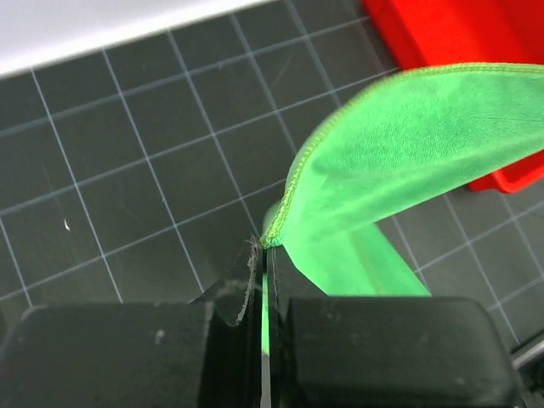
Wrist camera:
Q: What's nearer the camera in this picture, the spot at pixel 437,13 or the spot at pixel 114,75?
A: spot at pixel 114,75
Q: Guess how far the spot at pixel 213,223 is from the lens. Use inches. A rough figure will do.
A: 19
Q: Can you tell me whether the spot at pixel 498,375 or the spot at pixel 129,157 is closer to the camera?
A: spot at pixel 498,375
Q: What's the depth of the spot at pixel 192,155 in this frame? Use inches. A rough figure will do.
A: 20
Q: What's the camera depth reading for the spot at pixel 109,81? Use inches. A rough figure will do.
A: 20
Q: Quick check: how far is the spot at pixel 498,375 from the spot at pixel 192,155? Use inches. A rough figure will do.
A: 20
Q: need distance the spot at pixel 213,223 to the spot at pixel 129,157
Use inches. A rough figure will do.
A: 6
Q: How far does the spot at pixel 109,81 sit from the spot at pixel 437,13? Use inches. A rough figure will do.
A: 24
